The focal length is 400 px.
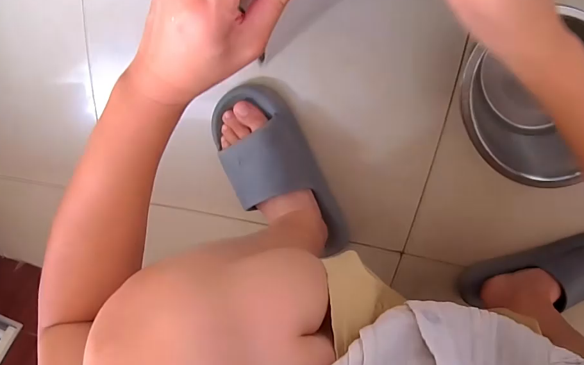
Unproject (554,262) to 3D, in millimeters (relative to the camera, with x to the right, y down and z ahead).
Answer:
(378, 97, 468)

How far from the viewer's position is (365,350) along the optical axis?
17.5 cm

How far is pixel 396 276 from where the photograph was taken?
585mm

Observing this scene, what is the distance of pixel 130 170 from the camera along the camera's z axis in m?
0.25

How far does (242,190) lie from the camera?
49.7 cm

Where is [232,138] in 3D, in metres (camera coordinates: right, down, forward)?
(-0.076, -0.058, 0.505)

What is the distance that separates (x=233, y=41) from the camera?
0.22 meters

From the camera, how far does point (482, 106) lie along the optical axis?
41.0 cm

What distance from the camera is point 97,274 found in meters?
0.25

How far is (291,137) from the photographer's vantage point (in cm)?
49.0

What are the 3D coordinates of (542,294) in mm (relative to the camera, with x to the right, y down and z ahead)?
(347, 138, 449)

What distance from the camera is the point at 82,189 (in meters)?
0.25

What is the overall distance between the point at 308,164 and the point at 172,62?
0.30 meters
